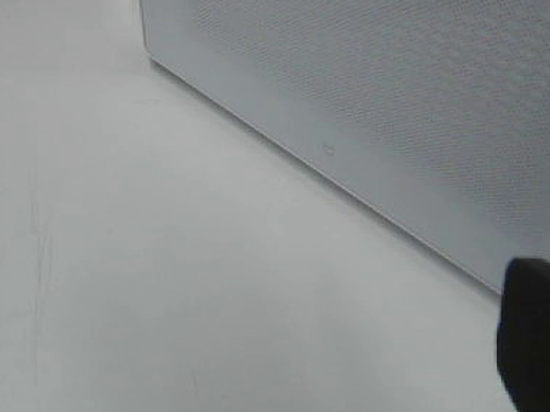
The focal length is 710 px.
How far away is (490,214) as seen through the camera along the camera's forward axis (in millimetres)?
387

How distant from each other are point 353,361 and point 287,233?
0.090 metres

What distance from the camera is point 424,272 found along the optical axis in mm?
436

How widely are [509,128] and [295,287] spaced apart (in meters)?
0.154

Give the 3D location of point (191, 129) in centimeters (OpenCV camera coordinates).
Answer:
(-5.9, -5.4, 50.1)

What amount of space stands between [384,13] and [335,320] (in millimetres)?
173

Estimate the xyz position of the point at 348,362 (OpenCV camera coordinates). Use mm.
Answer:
(39, 84, 399)

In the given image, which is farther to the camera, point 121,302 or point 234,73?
point 234,73

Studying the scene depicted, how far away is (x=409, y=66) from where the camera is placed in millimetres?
359

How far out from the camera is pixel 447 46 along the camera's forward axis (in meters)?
0.336

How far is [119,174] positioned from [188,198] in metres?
0.052

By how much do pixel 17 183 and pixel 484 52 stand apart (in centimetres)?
30.5

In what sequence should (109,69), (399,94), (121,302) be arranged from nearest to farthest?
(399,94)
(121,302)
(109,69)

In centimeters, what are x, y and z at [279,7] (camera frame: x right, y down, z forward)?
(0.3, -11.3, 39.8)

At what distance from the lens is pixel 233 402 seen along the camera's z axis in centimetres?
38.1

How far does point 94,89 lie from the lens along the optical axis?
1.712ft

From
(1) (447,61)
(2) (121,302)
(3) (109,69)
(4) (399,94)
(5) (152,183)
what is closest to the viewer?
(1) (447,61)

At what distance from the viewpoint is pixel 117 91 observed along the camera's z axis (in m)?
0.521

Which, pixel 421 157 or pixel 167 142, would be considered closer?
pixel 421 157

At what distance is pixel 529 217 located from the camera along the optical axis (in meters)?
0.368

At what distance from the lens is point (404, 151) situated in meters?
0.403

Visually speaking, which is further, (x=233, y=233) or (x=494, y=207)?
(x=233, y=233)

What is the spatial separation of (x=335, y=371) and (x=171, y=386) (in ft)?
0.289
